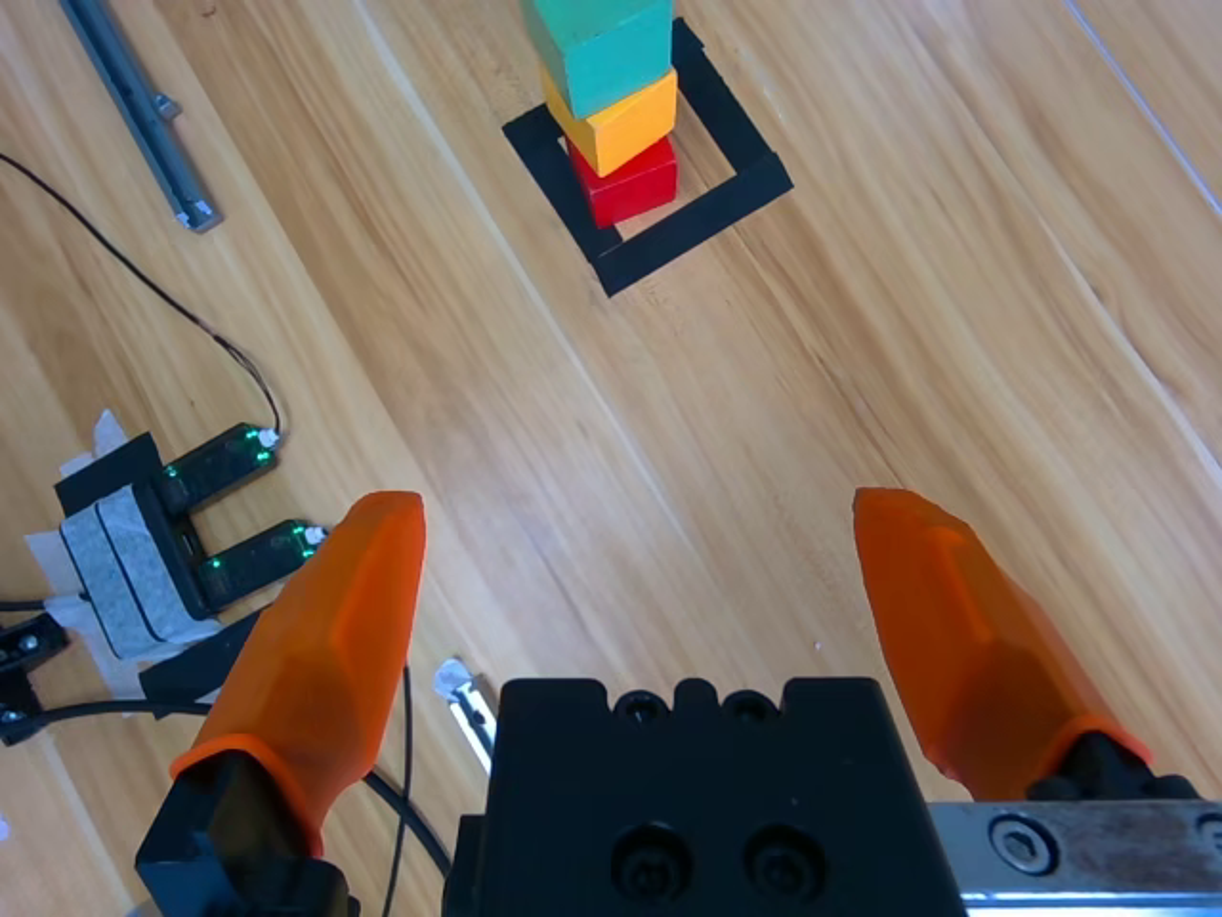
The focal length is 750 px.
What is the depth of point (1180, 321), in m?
0.335
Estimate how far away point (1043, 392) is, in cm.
33.8
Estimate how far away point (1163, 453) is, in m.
0.332
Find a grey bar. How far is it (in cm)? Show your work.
Position in the image: (132, 106)
Edges: (125, 120), (165, 98)
Size in the image = √((165 - 125)² + (120 - 98)²) = 46 px
Actual size ≈ 2.2 cm
Depth = focal length × actual size / size in the image = 750 × 2.2 / 46 = 35.9 cm
